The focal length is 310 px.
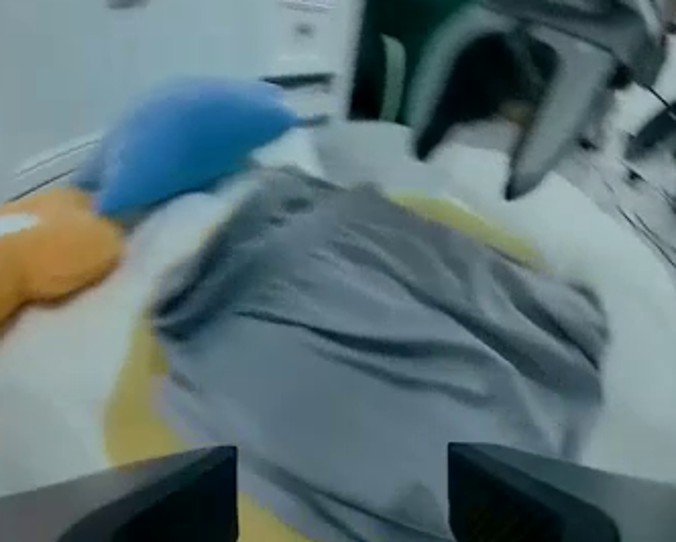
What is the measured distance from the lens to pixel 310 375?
6.02 inches

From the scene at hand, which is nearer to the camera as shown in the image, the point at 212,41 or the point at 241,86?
the point at 241,86

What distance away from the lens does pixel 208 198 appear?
0.388 m

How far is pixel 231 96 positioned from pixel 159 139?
0.100 metres

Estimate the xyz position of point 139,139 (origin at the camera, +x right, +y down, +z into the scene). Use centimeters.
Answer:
(-23.1, -15.7, 31.5)

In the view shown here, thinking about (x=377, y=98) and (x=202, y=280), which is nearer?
(x=202, y=280)

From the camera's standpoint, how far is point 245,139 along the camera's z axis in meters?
0.365

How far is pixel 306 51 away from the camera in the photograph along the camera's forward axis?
2.352 feet

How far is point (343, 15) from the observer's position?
0.726 m

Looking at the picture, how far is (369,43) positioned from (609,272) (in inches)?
52.93

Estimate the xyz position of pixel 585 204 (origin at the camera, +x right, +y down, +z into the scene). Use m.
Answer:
(0.352, -0.102, 0.363)

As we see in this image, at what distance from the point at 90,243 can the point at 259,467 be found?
0.268m

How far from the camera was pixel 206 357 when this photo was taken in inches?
6.38

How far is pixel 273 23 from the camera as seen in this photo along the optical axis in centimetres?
60.7

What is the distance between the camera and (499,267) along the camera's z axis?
0.207 meters

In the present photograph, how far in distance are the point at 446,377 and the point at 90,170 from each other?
53.6cm

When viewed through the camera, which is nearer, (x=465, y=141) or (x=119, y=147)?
(x=119, y=147)

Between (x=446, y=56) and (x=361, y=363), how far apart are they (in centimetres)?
19.6

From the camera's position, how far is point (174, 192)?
0.370 m

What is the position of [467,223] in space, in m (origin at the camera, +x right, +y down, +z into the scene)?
(0.146, -0.056, 0.331)

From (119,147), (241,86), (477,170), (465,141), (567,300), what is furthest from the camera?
(465,141)

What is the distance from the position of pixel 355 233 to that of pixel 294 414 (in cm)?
12.9

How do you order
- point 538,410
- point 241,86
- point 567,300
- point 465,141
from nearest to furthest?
point 538,410
point 567,300
point 241,86
point 465,141
